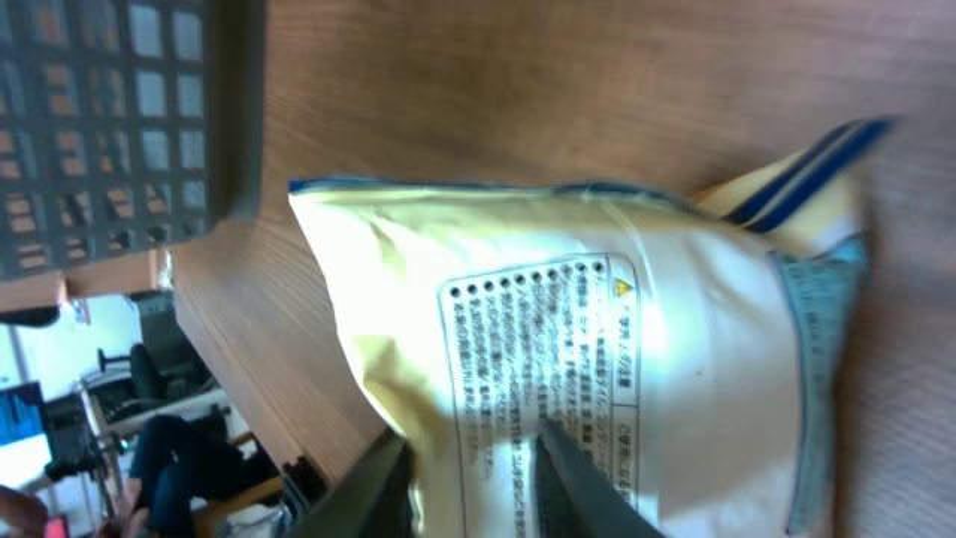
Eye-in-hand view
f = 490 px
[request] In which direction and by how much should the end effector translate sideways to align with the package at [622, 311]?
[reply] 0.03 m right
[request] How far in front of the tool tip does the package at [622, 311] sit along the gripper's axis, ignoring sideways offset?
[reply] 0.01 m
